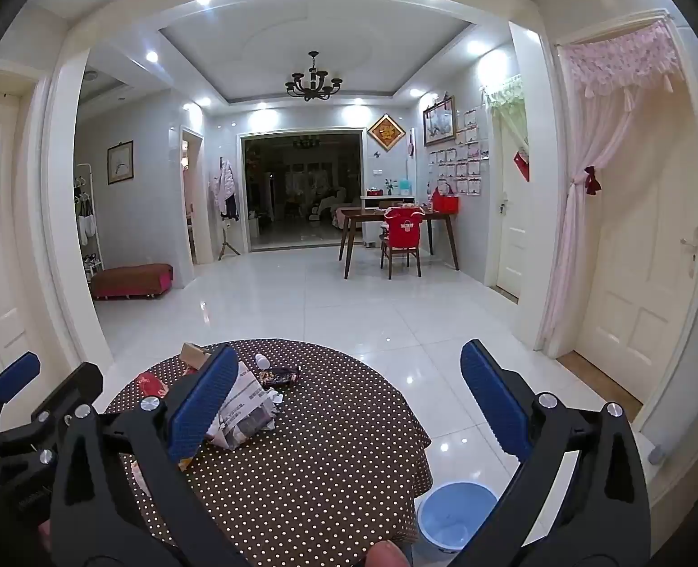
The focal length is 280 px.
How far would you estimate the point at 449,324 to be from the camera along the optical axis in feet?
7.048

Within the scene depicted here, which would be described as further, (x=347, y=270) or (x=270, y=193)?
(x=270, y=193)

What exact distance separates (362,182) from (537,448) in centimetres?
503.2

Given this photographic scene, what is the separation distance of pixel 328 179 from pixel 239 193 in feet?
6.105

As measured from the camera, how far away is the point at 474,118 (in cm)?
253.0

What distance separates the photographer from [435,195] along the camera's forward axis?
3.366 meters

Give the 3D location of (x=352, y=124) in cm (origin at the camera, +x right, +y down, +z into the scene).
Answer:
(5.8, -280.4, 435.0)

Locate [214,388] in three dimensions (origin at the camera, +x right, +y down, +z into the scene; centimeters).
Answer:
(-4.7, 3.8, 8.5)

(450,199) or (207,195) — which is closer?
(450,199)

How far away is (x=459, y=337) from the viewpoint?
1930 millimetres

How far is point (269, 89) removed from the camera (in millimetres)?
3405

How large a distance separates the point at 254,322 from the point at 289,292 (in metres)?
0.707

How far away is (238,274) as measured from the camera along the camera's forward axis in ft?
11.653

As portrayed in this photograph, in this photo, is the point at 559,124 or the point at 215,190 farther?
the point at 215,190

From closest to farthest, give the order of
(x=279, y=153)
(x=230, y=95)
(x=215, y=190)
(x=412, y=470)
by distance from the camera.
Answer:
1. (x=412, y=470)
2. (x=230, y=95)
3. (x=215, y=190)
4. (x=279, y=153)

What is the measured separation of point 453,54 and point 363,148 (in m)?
2.595

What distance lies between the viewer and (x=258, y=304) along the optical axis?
263.0 cm

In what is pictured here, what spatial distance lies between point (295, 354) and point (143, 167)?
350.4 centimetres

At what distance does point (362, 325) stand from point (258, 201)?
4.040 metres

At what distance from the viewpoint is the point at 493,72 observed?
1.918 m

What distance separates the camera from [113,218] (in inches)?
102.03

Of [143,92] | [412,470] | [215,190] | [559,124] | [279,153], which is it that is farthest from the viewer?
[279,153]

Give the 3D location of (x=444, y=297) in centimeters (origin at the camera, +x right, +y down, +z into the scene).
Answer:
(95.3, 14.5, 265.4)
